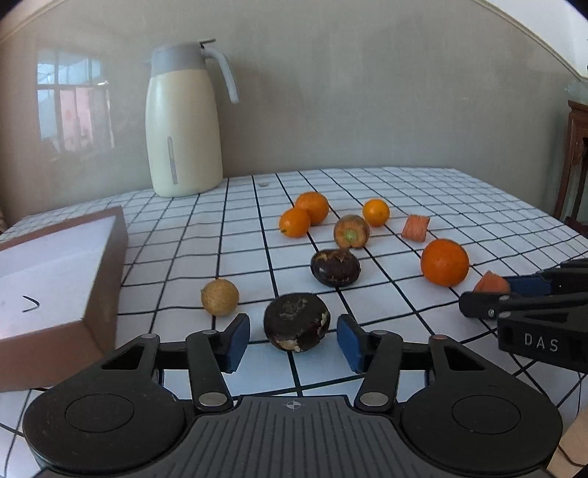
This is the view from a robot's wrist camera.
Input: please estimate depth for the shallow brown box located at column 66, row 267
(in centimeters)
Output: 23.8 centimeters
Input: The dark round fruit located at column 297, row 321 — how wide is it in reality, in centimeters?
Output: 3.9 centimeters
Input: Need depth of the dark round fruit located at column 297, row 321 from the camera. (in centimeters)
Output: 15.1 centimeters
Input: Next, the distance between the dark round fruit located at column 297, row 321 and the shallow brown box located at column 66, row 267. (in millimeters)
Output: 279 millimeters
